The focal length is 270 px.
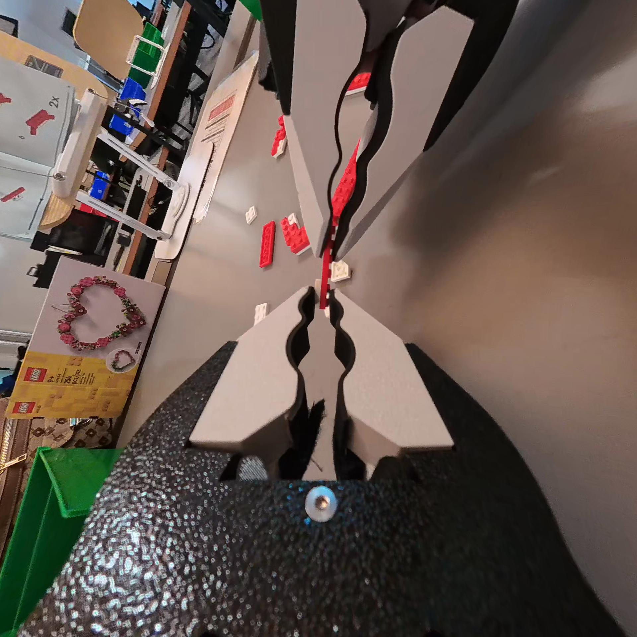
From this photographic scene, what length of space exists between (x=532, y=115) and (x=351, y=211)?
0.108 meters

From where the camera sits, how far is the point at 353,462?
0.159 m

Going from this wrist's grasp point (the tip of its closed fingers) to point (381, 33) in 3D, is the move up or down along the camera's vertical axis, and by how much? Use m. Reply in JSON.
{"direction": "up", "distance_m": 0.105}

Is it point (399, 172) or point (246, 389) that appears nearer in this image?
point (246, 389)

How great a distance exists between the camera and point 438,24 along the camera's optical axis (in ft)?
0.312

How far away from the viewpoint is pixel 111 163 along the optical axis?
3.010 meters

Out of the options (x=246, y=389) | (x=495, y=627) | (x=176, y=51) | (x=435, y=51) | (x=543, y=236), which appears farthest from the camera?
(x=176, y=51)

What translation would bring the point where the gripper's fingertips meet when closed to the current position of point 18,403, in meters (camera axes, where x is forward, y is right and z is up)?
(0.232, -0.433, -0.138)

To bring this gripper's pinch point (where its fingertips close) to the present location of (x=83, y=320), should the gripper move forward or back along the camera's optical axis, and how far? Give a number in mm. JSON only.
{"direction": "forward", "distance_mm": 257}

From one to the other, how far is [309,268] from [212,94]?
58.5cm

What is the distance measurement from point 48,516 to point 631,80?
0.656 meters

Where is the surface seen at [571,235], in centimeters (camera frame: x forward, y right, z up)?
(11.6, 11.0, 3.6)

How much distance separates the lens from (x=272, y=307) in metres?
0.251

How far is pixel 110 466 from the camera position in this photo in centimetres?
30.8

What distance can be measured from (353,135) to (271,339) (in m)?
0.215

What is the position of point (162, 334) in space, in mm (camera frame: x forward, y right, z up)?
(436, -254, -26)

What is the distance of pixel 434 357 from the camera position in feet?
0.467

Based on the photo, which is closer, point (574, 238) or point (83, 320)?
point (574, 238)

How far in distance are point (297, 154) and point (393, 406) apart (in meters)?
0.107

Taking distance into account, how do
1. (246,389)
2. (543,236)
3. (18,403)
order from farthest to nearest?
(18,403), (543,236), (246,389)

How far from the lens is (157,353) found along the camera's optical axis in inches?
17.04

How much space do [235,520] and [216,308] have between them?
12.05 inches

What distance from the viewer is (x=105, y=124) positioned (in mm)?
2179

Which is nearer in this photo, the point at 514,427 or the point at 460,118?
the point at 514,427

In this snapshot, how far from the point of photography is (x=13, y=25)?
1.072 m

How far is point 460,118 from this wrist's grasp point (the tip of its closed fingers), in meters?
0.139

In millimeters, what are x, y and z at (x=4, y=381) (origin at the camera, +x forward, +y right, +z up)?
(4635, -5446, -1096)
